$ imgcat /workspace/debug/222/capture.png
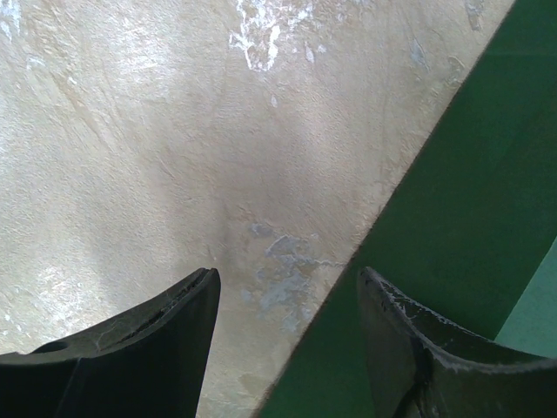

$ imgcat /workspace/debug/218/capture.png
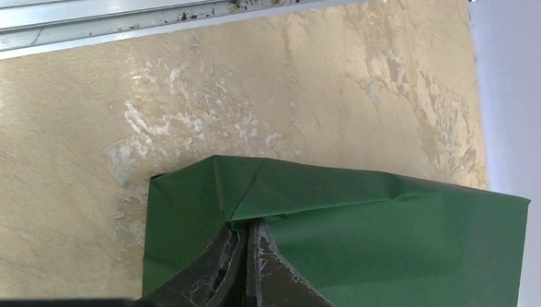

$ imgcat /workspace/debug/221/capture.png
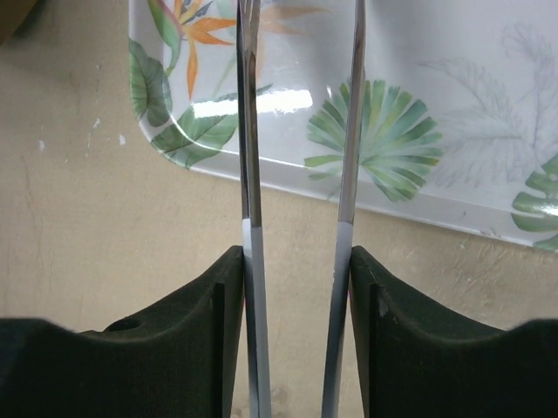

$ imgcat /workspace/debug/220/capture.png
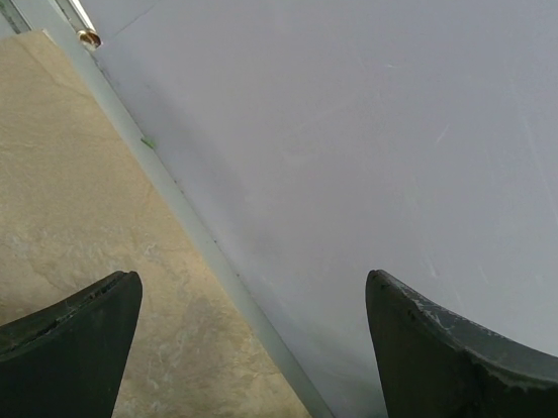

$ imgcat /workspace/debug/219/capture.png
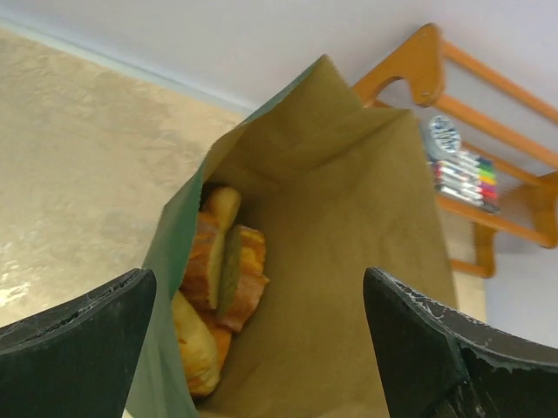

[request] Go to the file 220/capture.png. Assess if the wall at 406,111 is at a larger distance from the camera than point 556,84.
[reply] Yes.
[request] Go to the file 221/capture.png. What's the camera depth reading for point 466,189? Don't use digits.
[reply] Nineteen centimetres.
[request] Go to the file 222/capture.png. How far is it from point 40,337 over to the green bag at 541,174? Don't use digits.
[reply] Twenty-one centimetres.
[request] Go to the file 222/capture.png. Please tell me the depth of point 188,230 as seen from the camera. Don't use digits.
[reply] Seventeen centimetres.
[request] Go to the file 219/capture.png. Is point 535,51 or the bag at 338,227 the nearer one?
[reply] The bag at 338,227.
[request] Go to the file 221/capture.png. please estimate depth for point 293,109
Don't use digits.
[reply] Twenty-one centimetres.
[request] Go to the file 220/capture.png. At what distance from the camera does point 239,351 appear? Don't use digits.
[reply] Twenty-four centimetres.
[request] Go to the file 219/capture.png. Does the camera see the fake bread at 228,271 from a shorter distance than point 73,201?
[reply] Yes.
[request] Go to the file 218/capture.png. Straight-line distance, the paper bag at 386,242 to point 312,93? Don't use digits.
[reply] Twelve centimetres.
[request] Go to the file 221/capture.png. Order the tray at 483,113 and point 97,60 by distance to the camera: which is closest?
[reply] The tray at 483,113.
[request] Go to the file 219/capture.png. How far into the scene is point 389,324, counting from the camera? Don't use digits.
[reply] Eleven centimetres.
